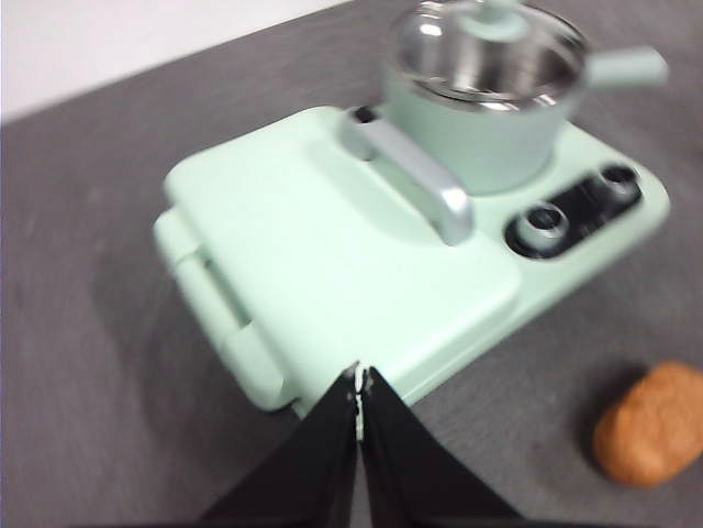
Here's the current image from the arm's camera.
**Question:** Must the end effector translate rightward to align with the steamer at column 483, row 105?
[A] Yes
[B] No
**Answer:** [A]

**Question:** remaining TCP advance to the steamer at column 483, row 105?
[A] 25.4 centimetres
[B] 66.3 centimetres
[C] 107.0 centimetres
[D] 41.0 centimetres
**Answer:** [A]

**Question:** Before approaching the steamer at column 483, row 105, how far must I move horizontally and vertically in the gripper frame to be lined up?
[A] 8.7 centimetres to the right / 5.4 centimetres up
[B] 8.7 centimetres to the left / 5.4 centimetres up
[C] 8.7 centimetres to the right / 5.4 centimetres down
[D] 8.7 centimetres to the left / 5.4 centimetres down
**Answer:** [A]

